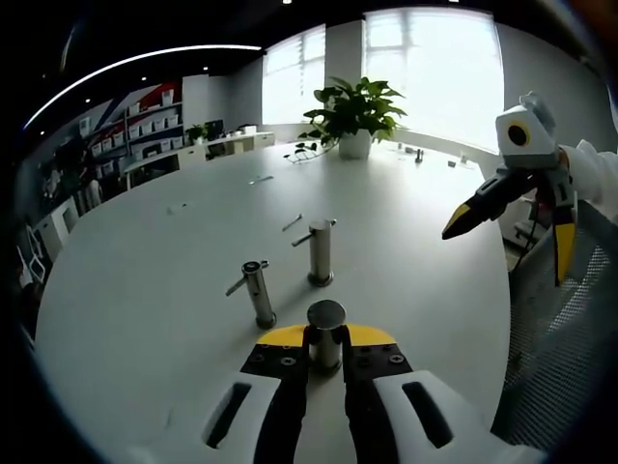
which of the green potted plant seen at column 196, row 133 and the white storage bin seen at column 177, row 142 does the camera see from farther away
The white storage bin is more distant.
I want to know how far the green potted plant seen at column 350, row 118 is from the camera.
Roughly 68 cm.
